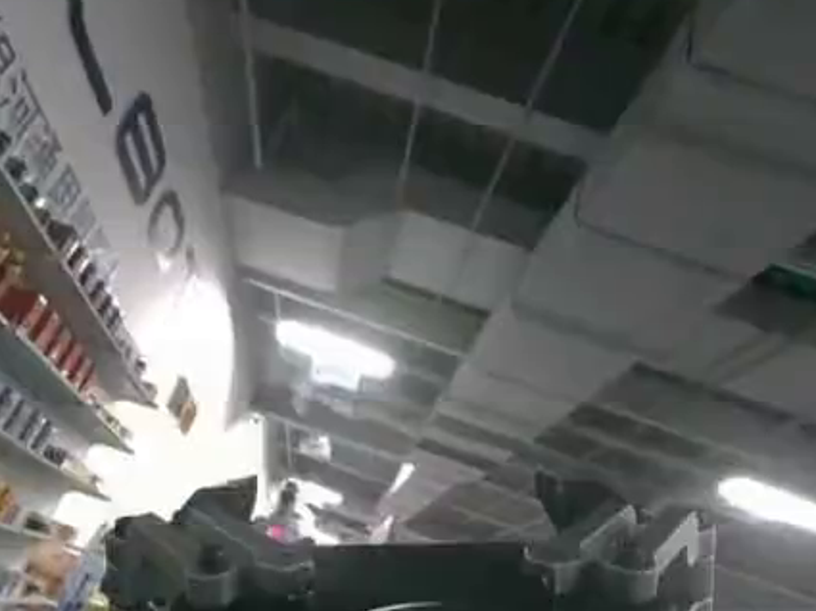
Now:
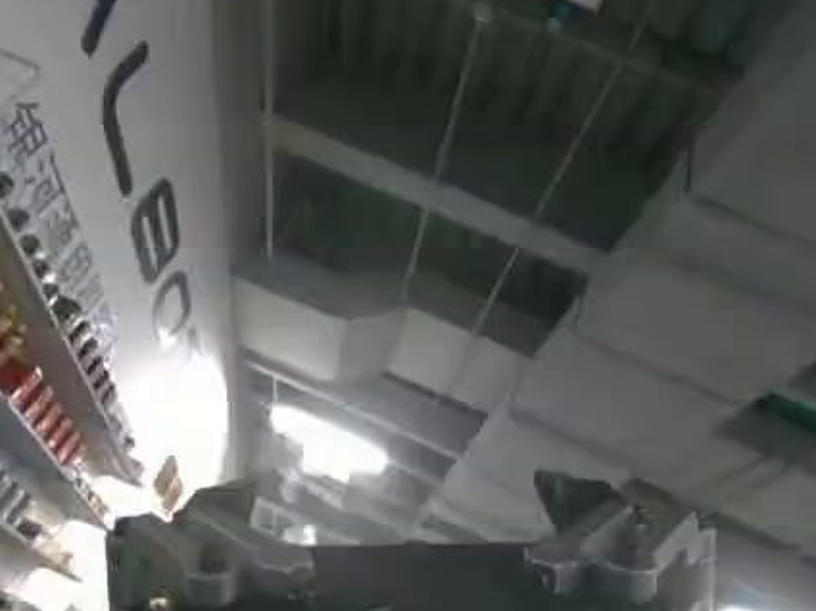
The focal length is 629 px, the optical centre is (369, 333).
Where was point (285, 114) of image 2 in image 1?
[261, 13]
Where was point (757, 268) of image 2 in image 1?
[760, 135]
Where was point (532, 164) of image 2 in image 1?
[524, 46]
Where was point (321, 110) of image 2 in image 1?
[299, 5]
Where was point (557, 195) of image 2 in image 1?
[552, 77]
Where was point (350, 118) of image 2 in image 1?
[330, 11]
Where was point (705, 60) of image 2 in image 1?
out of view
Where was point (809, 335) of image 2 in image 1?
[813, 202]
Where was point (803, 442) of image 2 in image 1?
[804, 314]
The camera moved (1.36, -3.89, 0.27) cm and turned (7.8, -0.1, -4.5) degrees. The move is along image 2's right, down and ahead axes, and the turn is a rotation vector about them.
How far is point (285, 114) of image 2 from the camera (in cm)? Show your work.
In image 1: (261, 13)
Lens distortion: small
With the camera's turn undone = (261, 13) rotated by (-7.8, 0.1, 4.5) degrees = (289, 108)
Disparity in y = 108 - 114 = -6 px, too small to triangulate
Depth by eye ~ 266.7 cm
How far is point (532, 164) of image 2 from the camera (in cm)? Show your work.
In image 1: (524, 46)
Lens distortion: small
With the camera's turn undone = (524, 46) rotated by (-7.8, 0.1, 4.5) degrees = (535, 156)
Disparity in y = 156 - 164 = -8 px, too small to triangulate
Depth by eye ~ 255.4 cm
